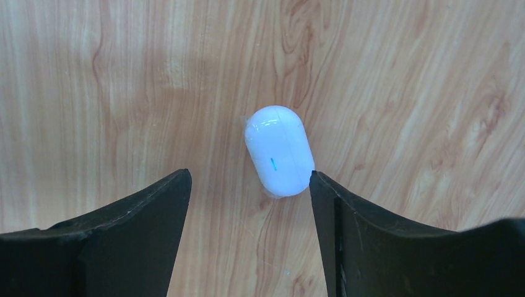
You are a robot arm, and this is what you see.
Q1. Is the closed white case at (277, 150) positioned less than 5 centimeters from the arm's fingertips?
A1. Yep

